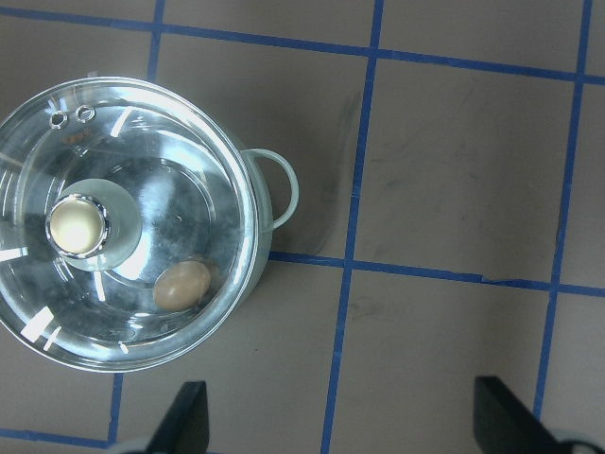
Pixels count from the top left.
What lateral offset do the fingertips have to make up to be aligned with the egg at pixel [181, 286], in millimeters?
127 mm left
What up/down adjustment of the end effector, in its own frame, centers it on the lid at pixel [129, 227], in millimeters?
43 mm up
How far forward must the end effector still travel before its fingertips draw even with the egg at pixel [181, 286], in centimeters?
24 cm
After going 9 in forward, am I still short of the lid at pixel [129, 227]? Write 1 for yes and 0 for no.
0
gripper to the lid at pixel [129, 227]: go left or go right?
Left
